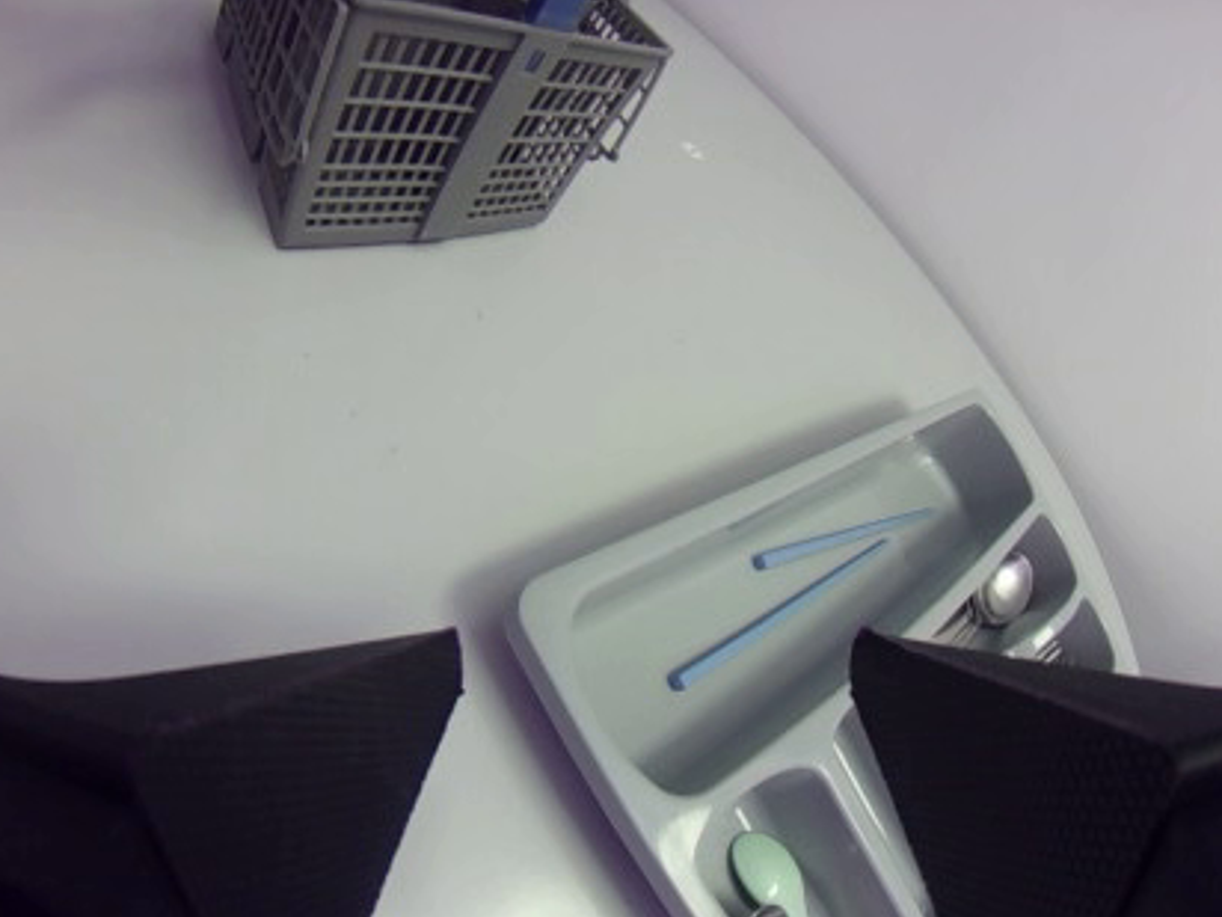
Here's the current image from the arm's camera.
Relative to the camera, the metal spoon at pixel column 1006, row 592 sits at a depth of 38.4 centimeters.
